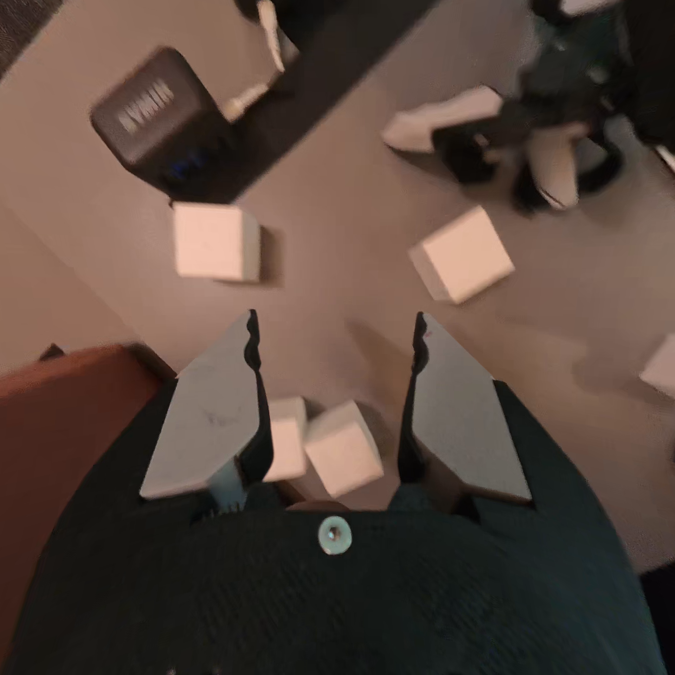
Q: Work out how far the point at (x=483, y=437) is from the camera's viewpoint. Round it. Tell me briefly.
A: Along the camera's viewing axis, the point at (x=483, y=437) is 7 centimeters out.
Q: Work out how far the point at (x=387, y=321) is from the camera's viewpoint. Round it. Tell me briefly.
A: Along the camera's viewing axis, the point at (x=387, y=321) is 26 centimeters out.
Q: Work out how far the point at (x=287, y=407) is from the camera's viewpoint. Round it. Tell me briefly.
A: Along the camera's viewing axis, the point at (x=287, y=407) is 26 centimeters out.
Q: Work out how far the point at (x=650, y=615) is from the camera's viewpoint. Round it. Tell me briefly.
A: Along the camera's viewing axis, the point at (x=650, y=615) is 29 centimeters out.
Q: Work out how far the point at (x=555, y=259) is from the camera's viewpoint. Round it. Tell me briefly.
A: Along the camera's viewing axis, the point at (x=555, y=259) is 25 centimeters out.
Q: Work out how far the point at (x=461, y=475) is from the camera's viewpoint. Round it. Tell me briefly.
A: Along the camera's viewing axis, the point at (x=461, y=475) is 6 centimeters out.
